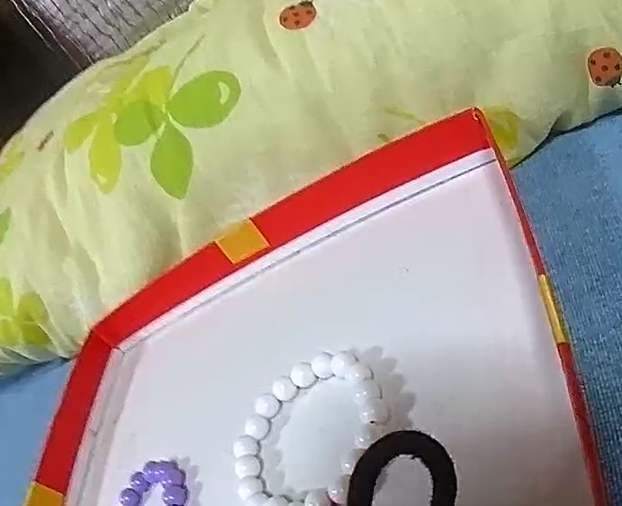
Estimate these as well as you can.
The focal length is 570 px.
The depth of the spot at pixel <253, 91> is 0.279m.
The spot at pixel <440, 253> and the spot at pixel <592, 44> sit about 0.115m from each other.
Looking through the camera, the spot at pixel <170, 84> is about 0.305m away.
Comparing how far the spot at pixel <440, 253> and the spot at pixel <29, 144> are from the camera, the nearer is the spot at pixel <440, 253>.
